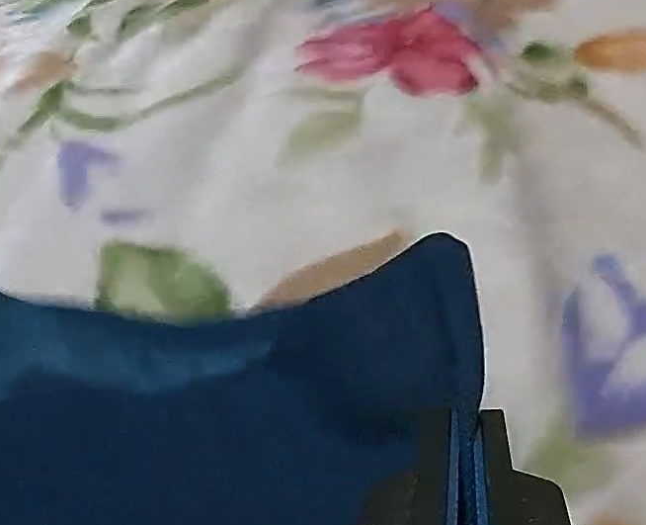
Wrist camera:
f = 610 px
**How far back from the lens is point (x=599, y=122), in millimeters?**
roughly 305 mm

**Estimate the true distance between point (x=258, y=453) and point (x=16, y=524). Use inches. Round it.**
roughly 3 in

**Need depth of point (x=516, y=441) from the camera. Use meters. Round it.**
roughly 0.17 m

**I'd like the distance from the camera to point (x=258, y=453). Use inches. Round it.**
roughly 7 in

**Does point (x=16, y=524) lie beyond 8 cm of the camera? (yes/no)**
yes

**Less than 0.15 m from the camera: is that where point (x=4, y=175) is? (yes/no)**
no

